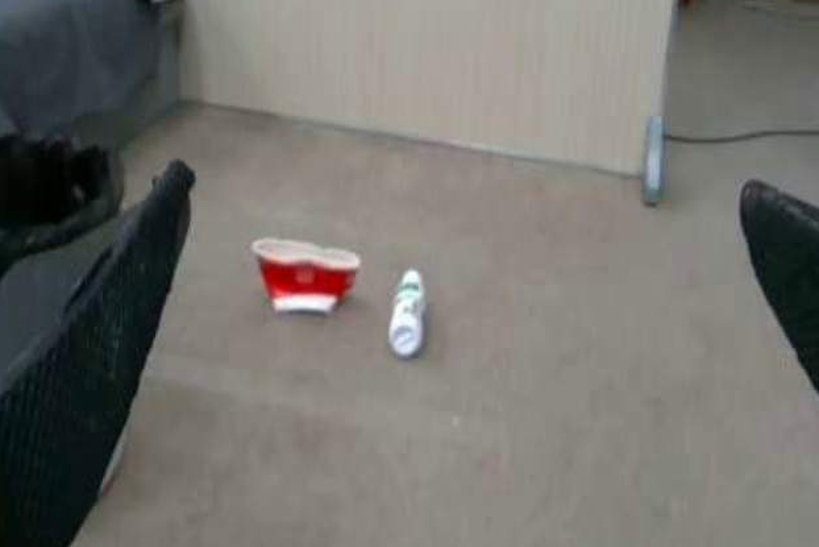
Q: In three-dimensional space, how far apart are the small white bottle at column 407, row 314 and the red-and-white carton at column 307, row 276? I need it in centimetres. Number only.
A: 16.6
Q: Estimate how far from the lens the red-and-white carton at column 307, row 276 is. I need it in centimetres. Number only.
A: 97.1
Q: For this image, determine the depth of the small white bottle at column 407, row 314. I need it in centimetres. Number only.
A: 91.3
